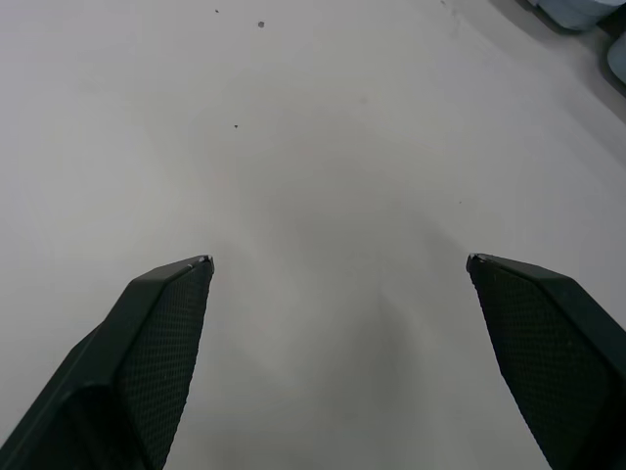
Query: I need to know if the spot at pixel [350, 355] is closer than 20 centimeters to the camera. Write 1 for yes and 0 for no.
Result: 1
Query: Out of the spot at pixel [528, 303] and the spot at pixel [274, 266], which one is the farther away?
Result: The spot at pixel [274, 266].
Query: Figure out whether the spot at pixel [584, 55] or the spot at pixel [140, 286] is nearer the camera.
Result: The spot at pixel [140, 286].
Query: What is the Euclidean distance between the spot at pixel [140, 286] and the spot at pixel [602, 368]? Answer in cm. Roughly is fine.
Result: About 8 centimeters.
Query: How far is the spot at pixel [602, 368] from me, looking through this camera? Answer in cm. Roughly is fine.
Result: About 6 centimeters.
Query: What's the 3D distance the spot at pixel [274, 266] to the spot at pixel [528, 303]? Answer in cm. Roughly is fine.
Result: About 8 centimeters.
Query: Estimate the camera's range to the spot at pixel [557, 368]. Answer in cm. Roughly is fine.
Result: About 7 centimeters.
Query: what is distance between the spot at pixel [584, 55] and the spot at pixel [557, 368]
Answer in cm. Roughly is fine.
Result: About 17 centimeters.
